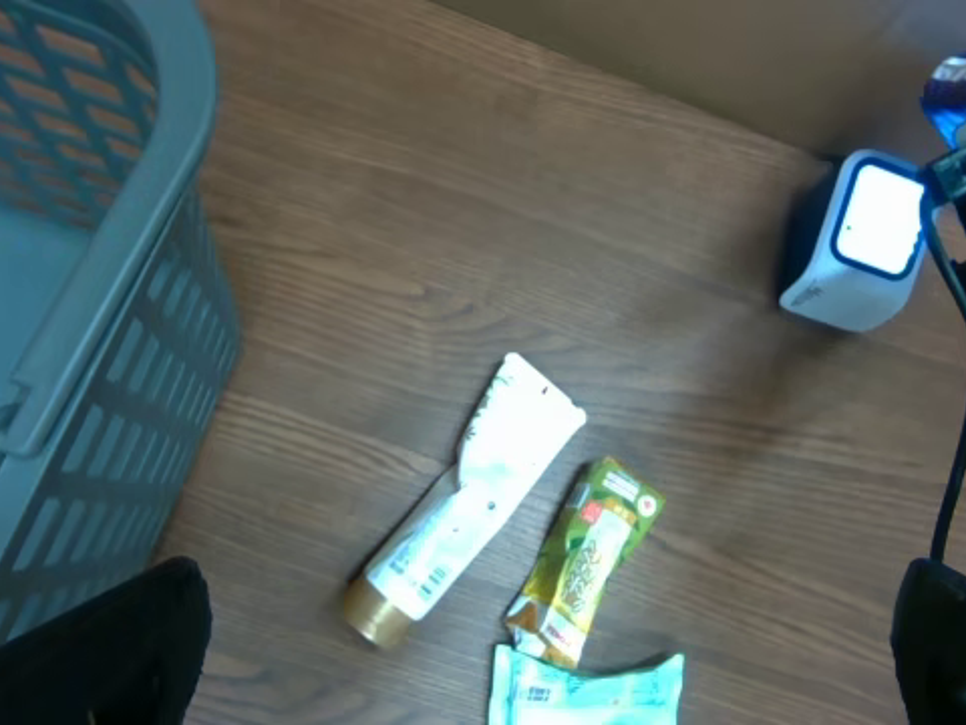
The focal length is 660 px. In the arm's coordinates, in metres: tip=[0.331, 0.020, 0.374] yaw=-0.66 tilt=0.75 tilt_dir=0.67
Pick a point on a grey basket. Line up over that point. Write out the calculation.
Grey basket: pixel (65, 321)
Going straight down, the gripper lands at: (421, 557)
Offset right in the image ≈ -0.118 m
Offset up in the image ≈ 0.069 m
Image right, in the arm's axes = (cos(yaw), sin(yaw)) = (cos(-0.66), sin(-0.66)) = (0.790, -0.613)
Image up, in the arm's axes = (-sin(yaw), cos(yaw)) = (0.613, 0.790)
Move = offset right · image right + offset up · image up = -0.118 · (0.790, -0.613) + 0.069 · (0.613, 0.790) = (-0.051, 0.127) m
Target = tip + move = (0.331, 0.020) + (-0.051, 0.127) = (0.280, 0.147) m
Distance to move = √((-0.051)² + 0.127²) = 0.137 m
Lined up before moving (within 0.02 m)? 0.137 ≥ 0.02, so no
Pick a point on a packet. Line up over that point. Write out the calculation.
Packet: pixel (610, 510)
Going straight down, the gripper lands at: (421, 557)
Offset right in the image ≈ 0.124 m
Offset up in the image ≈ 0.031 m
Image right, in the arm's axes = (cos(yaw), sin(yaw)) = (cos(-0.66), sin(-0.66)) = (0.790, -0.613)
Image up, in the arm's axes = (-sin(yaw), cos(yaw)) = (0.613, 0.790)
Move = offset right · image right + offset up · image up = 0.124 · (0.790, -0.613) + 0.031 · (0.613, 0.790) = (0.117, -0.052) m
Target = tip + move = (0.331, 0.020) + (0.117, -0.052) = (0.448, -0.032) m
Distance to move = √(0.117² + (-0.052)²) = 0.128 m
Lined up before moving (within 0.02 m)? 0.128 ≥ 0.02, so no
